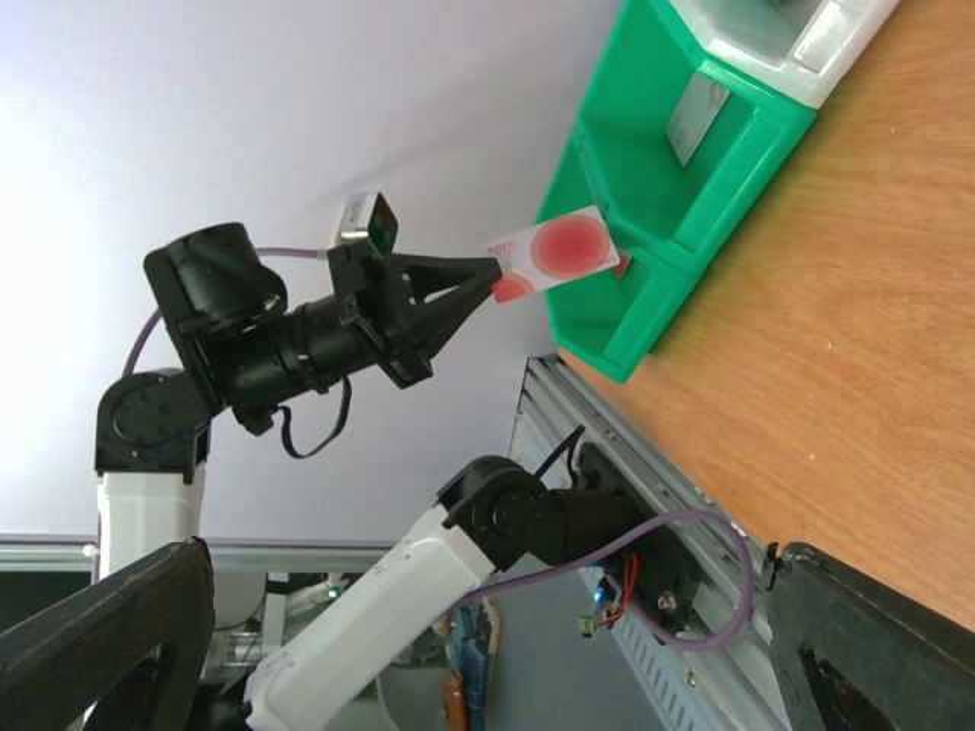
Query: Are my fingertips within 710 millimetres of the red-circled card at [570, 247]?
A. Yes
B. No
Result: A.
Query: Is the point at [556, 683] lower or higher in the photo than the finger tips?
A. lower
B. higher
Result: A.
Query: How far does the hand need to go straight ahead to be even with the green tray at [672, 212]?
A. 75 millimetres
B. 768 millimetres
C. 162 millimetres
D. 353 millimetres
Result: D.
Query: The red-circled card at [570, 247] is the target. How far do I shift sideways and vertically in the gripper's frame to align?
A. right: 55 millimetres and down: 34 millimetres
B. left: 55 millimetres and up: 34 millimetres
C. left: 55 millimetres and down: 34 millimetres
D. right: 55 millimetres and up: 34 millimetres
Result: A.
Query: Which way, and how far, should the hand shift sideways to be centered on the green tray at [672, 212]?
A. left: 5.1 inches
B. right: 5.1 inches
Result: B.
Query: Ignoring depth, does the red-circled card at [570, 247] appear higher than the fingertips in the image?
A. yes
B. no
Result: A.
